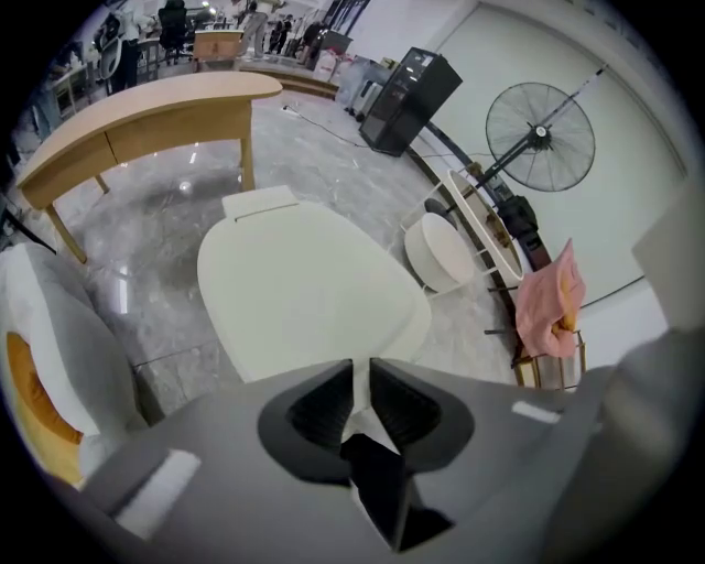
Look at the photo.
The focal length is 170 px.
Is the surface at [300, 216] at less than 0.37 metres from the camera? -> Yes
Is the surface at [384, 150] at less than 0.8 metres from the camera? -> No
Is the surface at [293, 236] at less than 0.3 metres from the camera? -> Yes
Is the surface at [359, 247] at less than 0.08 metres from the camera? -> No
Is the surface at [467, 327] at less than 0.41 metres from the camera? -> No
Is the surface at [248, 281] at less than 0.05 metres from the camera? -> No
